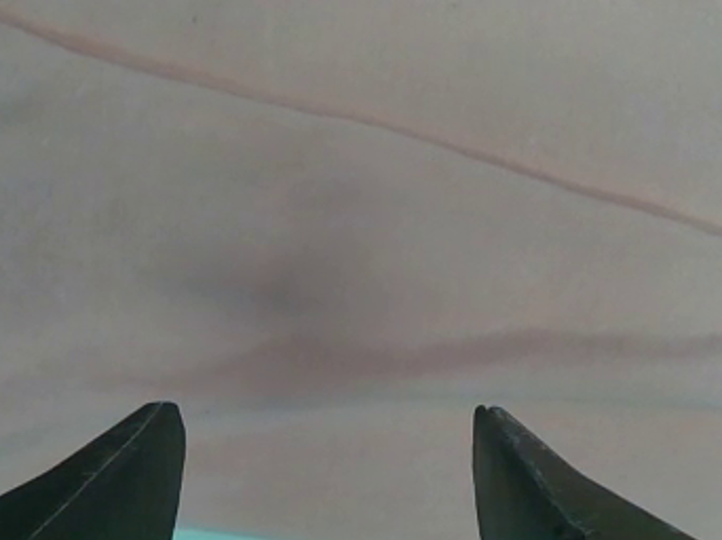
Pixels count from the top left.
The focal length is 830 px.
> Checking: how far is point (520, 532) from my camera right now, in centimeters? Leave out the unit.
10.3
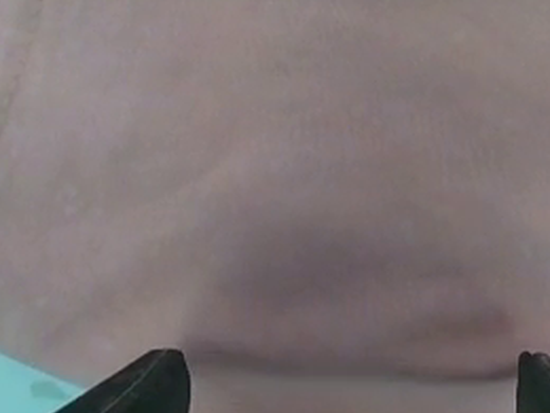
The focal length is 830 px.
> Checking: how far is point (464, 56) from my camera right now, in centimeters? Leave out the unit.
14.1
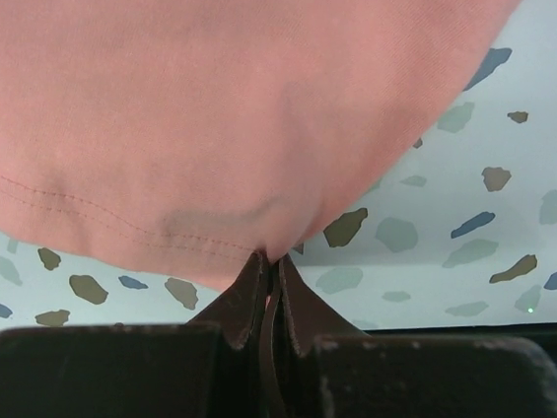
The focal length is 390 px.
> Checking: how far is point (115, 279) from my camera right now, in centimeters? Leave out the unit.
16.0
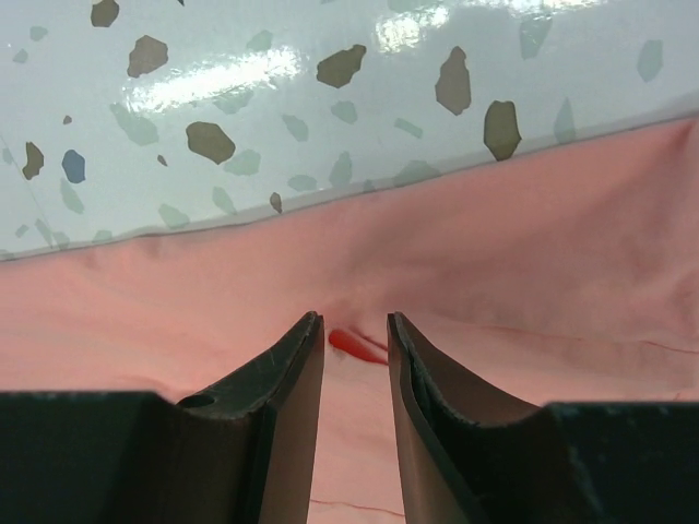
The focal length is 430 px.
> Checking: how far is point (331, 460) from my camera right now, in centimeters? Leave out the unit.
24.3
